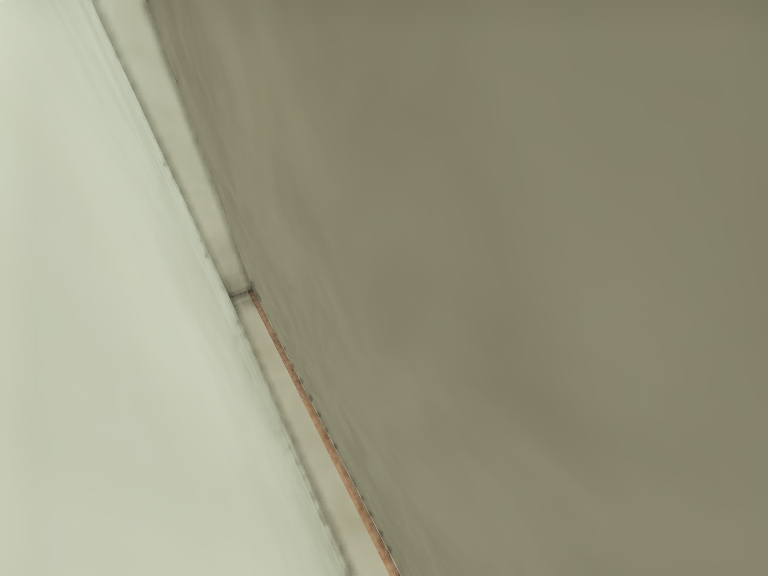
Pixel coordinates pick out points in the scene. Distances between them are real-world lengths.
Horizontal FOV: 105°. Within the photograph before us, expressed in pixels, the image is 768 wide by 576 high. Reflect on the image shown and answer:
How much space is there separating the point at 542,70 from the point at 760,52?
0.07 meters

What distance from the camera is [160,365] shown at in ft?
0.34

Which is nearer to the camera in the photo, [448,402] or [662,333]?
[662,333]

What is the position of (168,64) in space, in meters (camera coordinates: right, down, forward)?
(-1.074, -1.114, 1.475)

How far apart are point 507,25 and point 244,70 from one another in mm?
563

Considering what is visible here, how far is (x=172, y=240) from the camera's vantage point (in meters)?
0.31

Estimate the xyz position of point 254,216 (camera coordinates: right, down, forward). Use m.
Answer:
(-0.466, -0.257, 1.064)

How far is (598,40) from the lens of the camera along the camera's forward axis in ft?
0.42

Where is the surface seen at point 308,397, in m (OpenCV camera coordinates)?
(-0.521, 0.755, 2.041)

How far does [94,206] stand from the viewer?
0.364 feet

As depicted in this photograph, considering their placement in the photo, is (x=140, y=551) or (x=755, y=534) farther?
(x=755, y=534)

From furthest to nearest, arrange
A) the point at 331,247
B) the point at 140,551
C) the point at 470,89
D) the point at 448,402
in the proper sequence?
the point at 331,247 > the point at 448,402 > the point at 470,89 > the point at 140,551

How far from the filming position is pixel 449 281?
10.77 inches

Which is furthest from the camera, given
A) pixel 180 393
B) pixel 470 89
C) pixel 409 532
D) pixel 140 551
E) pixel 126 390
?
pixel 409 532

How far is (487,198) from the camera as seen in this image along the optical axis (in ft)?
0.67

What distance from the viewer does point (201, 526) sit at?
81mm

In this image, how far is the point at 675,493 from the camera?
0.17 m

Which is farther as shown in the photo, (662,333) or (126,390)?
(662,333)

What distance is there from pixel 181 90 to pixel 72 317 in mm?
1977

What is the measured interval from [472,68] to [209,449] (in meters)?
0.24

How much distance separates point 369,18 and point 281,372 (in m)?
2.21

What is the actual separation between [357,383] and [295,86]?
0.60 metres

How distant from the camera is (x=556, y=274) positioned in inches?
7.21
